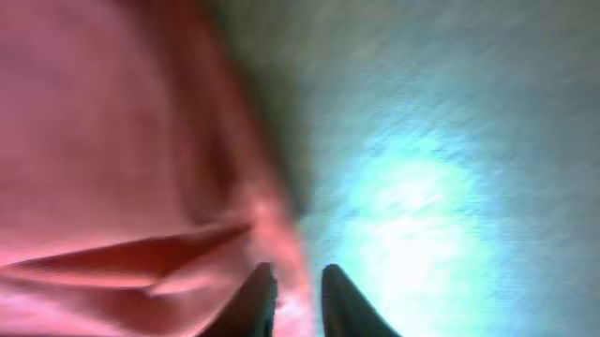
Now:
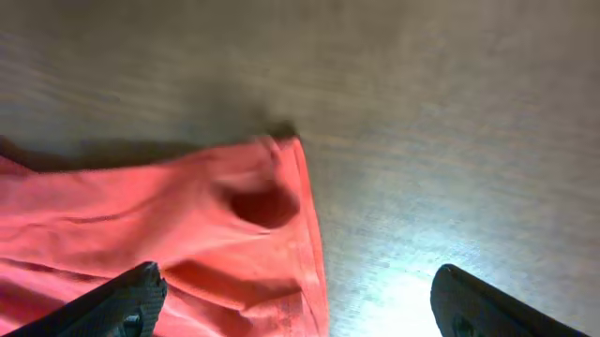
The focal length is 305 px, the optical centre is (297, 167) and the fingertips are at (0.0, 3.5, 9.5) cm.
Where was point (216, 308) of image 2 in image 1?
[107, 293]
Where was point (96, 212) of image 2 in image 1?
out of view
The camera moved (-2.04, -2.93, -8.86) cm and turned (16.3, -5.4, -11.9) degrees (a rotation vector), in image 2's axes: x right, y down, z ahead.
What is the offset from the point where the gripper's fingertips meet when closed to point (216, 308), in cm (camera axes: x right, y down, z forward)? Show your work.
Same point in image 1: (107, 293)
Lens distortion: small
Without the rotation = (107, 293) rotated by (-16.3, 5.4, 11.9) degrees = (87, 352)
Disparity in x = 87 − 216 = -129 px
Pixels from centre = 87 − 297 = -210 px
Depth = (focal length × move right − pixels from centre × move ahead) / disparity = (305 × (-2.04) − (-210) × (-8.86)) / (-129) = (-622.2 − 1860.6) / (-129) = -2482.8 / (-129) = 19.2 cm
Right of the camera = (x − centre x) × depth / focal length = (216 − 297) × 19.2 / 305 = -5.1 cm
Down from the camera = (y − centre y) × depth / focal length = (308 − 167) × 19.2 / 305 = 8.9 cm
From the fingertips = (right, down, depth) − fingertips = (-5.1, 8.9, 19.2) − (0.0, 3.5, 9.5) = (-5.1, 5.4, 9.7) cm
Is that point where the fingertips would close? no
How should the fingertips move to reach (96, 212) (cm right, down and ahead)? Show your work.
Same point in image 1: out of view, so can't triangulate
Depth ≈ 18.5 cm
Right of the camera = (x − centre x) × depth / focal length = (96 − 297) × 18.5 / 305 = -12.2 cm
Down from the camera = (y − centre y) × depth / focal length = (212 − 167) × 18.5 / 305 = 2.7 cm
From the fingertips = (right, down, depth) − fingertips = (-12.2, 2.7, 18.5) − (0.0, 3.5, 9.5) = (-12.2, -0.8, 9.0) cm
Is that point where the fingertips would close? no
